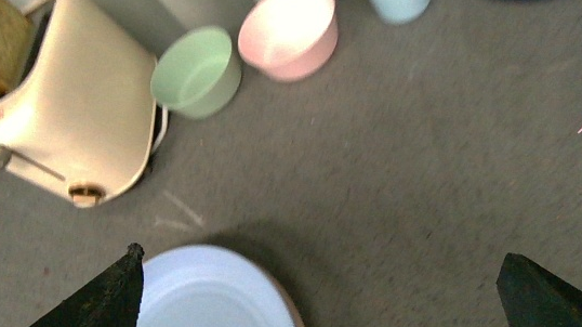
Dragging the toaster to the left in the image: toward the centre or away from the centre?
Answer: away from the centre
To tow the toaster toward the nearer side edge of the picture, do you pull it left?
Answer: yes
